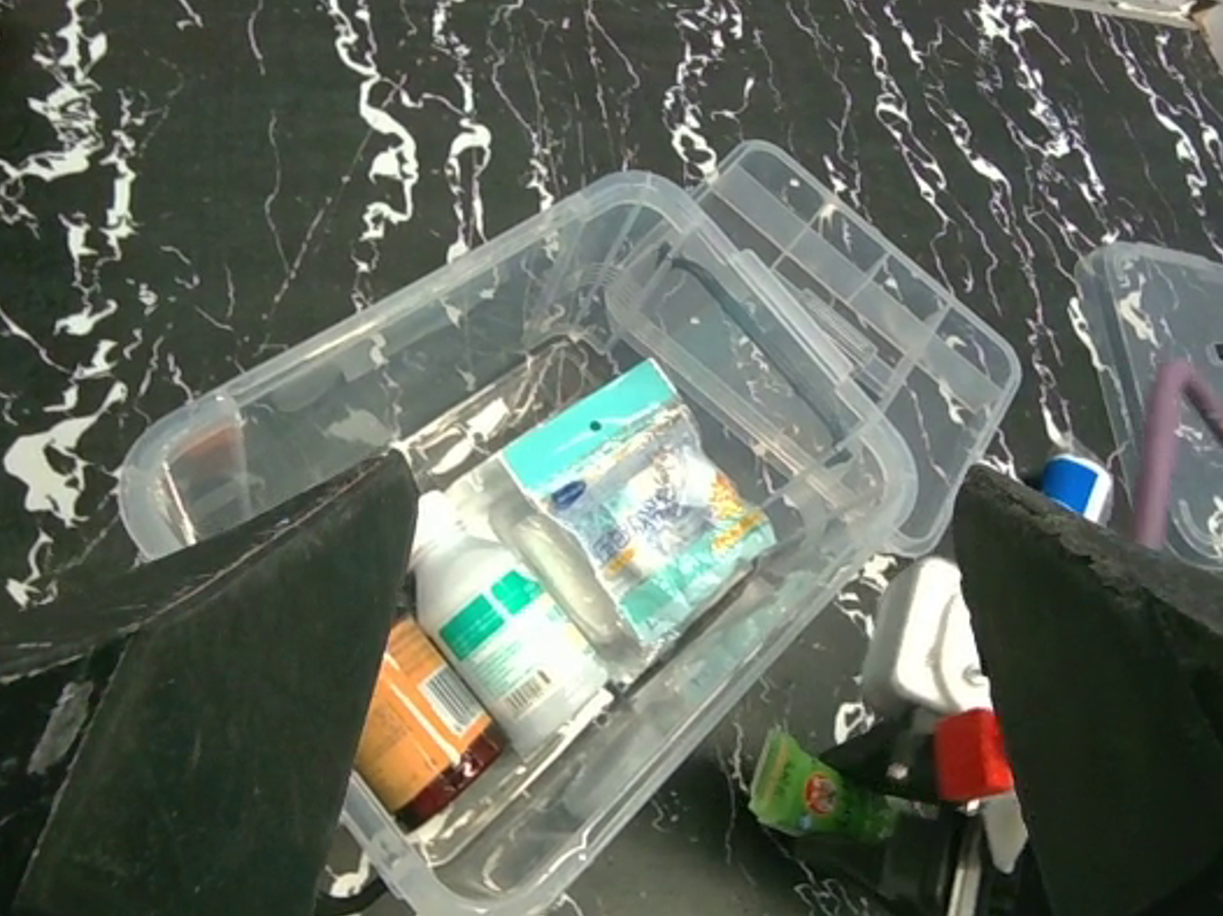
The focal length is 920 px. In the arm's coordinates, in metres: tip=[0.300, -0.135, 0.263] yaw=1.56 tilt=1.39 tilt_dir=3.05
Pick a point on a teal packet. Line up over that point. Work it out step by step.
Teal packet: pixel (617, 468)
Going straight down, the gripper lands at: (461, 686)
Offset right in the image ≈ 0.051 m
Offset up in the image ≈ 0.090 m
Image right, in the arm's axes = (cos(yaw), sin(yaw)) = (cos(1.56), sin(1.56)) = (0.011, 1.000)
Image up, in the arm's axes = (-sin(yaw), cos(yaw)) = (-1.000, 0.011)
Move = offset right * image right + offset up * image up = 0.051 * (0.011, 1.000) + 0.090 * (-1.000, 0.011) = (-0.089, 0.052) m
New position = tip + move = (0.300, -0.135) + (-0.089, 0.052) = (0.211, -0.083) m
Length of the move = sqrt((-0.089)^2 + 0.052^2) = 0.103 m
Lined up already (within 0.02 m)? 0.103 >= 0.02, so no
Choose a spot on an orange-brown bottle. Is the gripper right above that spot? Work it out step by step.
Orange-brown bottle: pixel (431, 740)
Going straight down, the gripper lands at: (461, 686)
Offset right in the image ≈ -0.009 m
Offset up in the image ≈ -0.019 m
Image right, in the arm's axes = (cos(yaw), sin(yaw)) = (cos(1.56), sin(1.56)) = (0.011, 1.000)
Image up, in the arm's axes = (-sin(yaw), cos(yaw)) = (-1.000, 0.011)
Move = offset right * image right + offset up * image up = -0.009 * (0.011, 1.000) + (-0.019) * (-1.000, 0.011) = (0.019, -0.009) m
New position = tip + move = (0.300, -0.135) + (0.019, -0.009) = (0.319, -0.144) m
Length of the move = sqrt(0.019^2 + (-0.009)^2) = 0.021 m
Lined up (within 0.02 m)? 0.021 >= 0.02, so no
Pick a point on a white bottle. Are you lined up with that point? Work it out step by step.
White bottle: pixel (517, 652)
Going straight down, the gripper lands at: (461, 686)
Offset right in the image ≈ 0.017 m
Offset up in the image ≈ 0.012 m
Image right, in the arm's axes = (cos(yaw), sin(yaw)) = (cos(1.56), sin(1.56)) = (0.011, 1.000)
Image up, in the arm's axes = (-sin(yaw), cos(yaw)) = (-1.000, 0.011)
Move = offset right * image right + offset up * image up = 0.017 * (0.011, 1.000) + 0.012 * (-1.000, 0.011) = (-0.012, 0.017) m
New position = tip + move = (0.300, -0.135) + (-0.012, 0.017) = (0.288, -0.118) m
Length of the move = sqrt((-0.012)^2 + 0.017^2) = 0.021 m
Lined up (within 0.02 m)? 0.021 >= 0.02, so no
